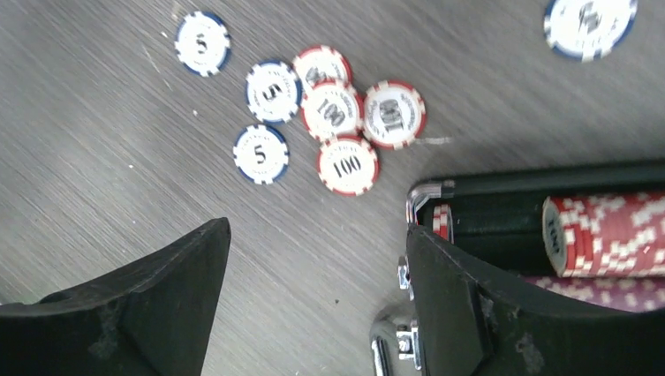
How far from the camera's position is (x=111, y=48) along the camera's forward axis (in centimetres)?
26.8

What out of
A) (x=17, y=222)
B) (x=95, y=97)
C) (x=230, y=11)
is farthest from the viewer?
(x=17, y=222)

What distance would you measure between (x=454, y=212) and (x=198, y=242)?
15.6cm

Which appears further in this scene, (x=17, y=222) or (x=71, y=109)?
(x=17, y=222)

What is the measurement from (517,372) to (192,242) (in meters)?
0.088

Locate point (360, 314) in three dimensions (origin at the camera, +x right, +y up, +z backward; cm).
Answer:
(2.0, -8.9, -26.9)

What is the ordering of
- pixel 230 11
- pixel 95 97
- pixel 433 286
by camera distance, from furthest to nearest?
1. pixel 95 97
2. pixel 230 11
3. pixel 433 286

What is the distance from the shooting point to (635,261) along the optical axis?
0.174 meters

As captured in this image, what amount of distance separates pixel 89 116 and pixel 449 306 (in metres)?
0.300

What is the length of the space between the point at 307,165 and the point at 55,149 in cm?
21.7

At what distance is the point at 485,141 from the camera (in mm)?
221

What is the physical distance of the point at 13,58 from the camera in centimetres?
29.1

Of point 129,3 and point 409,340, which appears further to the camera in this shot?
point 129,3

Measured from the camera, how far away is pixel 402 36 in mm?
219

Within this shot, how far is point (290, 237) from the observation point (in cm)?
26.8

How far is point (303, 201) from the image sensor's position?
0.259 meters

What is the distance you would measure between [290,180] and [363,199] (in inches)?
2.01

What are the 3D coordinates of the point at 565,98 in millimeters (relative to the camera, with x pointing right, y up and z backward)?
(125, 48, -206)

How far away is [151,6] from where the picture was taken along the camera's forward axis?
25.2cm

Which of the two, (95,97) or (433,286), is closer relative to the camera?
(433,286)

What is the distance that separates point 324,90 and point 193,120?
10.0cm

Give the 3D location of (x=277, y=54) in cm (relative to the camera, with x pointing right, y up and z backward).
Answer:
(-3.5, 8.5, -23.9)

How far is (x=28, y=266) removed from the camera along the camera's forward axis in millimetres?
344
